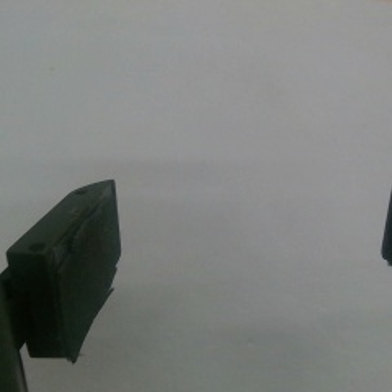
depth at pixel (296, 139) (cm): 19
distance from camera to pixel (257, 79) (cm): 22
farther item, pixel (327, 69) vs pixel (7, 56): pixel (327, 69)
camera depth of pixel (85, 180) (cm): 15
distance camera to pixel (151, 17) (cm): 24
